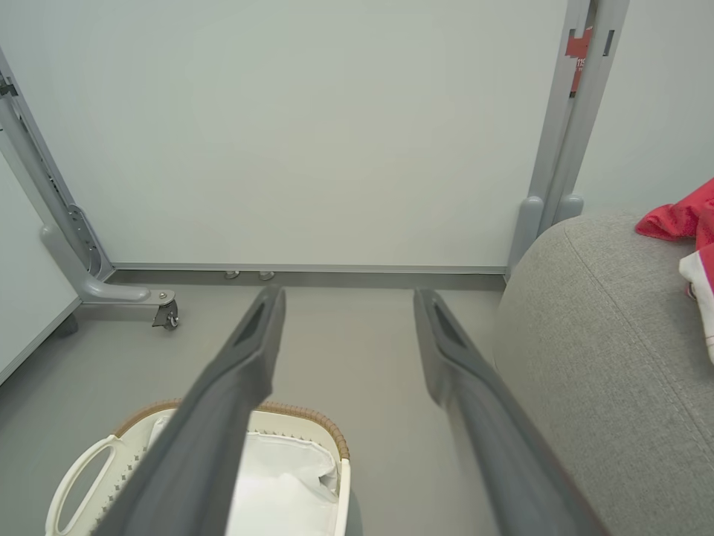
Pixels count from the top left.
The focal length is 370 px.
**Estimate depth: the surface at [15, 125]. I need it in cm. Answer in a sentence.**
Looking through the camera, the surface at [15, 125] is about 62.3 centimeters away.

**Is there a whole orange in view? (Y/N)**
N.

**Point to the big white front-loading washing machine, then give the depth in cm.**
No big white front-loading washing machine in view, so I can't say.

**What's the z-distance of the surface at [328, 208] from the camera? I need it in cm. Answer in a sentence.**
The depth of the surface at [328, 208] is 72.4 centimeters.

